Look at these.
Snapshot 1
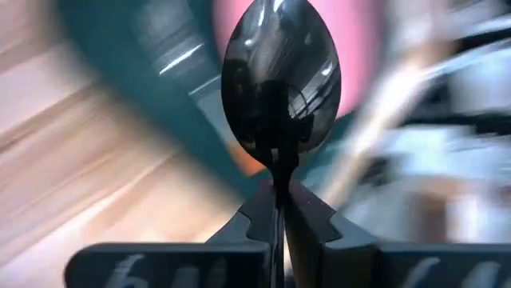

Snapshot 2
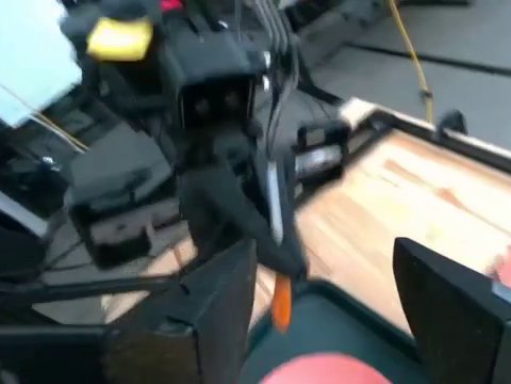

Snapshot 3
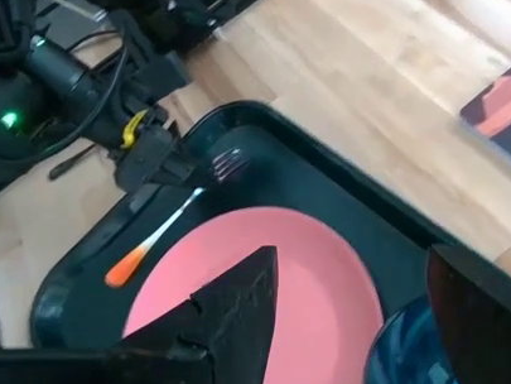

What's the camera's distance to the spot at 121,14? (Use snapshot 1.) 210 mm
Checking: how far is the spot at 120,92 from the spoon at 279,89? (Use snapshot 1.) 178 mm
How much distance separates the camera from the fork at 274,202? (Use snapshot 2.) 191 mm
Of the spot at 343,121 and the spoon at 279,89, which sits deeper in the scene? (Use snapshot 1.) the spot at 343,121
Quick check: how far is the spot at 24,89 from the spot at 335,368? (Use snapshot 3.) 322 mm
